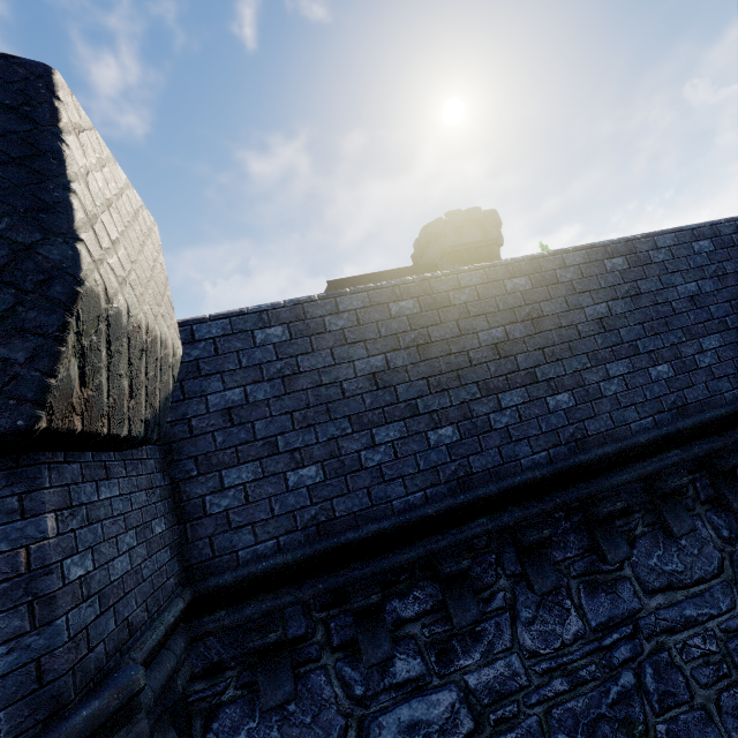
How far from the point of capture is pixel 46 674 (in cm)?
164

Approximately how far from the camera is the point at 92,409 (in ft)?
5.95

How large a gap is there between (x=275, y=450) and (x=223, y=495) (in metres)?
0.62

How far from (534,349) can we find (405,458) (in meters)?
2.04

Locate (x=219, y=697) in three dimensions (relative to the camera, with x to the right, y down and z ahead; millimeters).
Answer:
(-1439, 3162, 3557)

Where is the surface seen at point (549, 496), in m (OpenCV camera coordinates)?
(2.03, 1.43, 4.14)

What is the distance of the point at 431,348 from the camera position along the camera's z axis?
4.17 meters

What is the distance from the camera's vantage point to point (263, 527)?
11.4 feet

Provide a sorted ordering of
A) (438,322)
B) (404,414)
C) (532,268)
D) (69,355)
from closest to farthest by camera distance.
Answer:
1. (69,355)
2. (404,414)
3. (438,322)
4. (532,268)

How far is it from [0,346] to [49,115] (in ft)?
3.70

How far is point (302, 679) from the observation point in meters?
3.70

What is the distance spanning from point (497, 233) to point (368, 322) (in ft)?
128

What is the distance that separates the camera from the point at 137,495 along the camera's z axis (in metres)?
2.77

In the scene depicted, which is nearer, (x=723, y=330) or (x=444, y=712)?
(x=444, y=712)

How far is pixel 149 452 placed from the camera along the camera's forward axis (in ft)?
10.3

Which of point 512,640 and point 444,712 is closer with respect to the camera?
point 444,712

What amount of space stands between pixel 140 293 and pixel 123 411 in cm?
71

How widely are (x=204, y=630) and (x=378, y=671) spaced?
1.85m

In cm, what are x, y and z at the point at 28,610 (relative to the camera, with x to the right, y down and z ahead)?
(-153, 108, 165)

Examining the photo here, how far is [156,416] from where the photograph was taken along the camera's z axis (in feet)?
8.44

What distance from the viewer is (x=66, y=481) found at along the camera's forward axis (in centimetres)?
200

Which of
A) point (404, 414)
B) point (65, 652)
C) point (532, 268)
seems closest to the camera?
point (65, 652)

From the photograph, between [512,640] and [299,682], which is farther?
[512,640]
